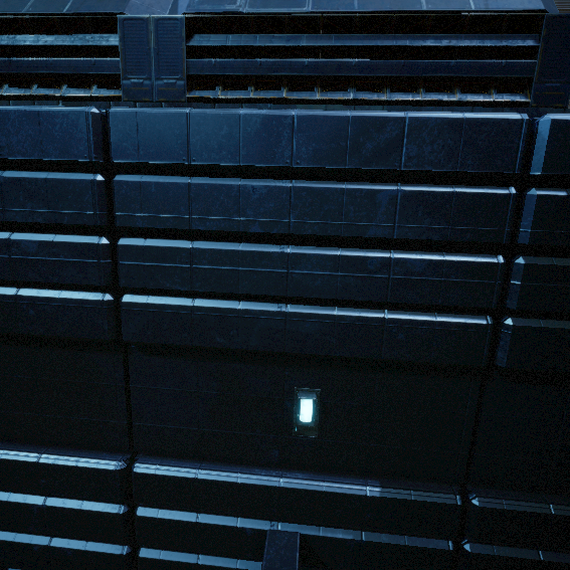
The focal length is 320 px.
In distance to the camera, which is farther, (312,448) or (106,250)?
(312,448)

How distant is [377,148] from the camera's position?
14.3 ft

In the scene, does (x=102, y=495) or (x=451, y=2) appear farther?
(x=102, y=495)

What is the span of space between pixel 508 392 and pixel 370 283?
292cm

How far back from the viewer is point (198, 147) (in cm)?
457

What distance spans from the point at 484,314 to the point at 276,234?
339 centimetres

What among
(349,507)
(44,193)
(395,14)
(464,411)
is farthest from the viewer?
(349,507)

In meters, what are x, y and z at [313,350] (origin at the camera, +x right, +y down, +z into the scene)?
(0.44, 1.02, 5.09)

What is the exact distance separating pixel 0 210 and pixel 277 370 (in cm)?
508

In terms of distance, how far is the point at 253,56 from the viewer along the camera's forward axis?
189 inches

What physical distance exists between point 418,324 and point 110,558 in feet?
24.1

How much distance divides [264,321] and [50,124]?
429 centimetres

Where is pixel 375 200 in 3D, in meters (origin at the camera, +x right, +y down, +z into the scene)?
(1.28, -1.20, 4.52)

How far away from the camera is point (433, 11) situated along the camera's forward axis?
4.39m

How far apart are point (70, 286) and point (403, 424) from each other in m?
5.98

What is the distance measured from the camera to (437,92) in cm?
457

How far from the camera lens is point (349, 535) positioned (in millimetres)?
5844

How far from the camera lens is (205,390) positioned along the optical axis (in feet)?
18.6

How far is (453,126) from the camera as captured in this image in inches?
166

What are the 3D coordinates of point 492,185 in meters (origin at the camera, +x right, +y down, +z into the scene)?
(2.95, -1.43, 4.53)

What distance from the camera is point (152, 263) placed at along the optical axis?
198 inches

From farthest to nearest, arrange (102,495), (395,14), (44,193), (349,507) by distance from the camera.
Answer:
(102,495), (349,507), (44,193), (395,14)

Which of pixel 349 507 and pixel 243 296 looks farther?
pixel 349 507
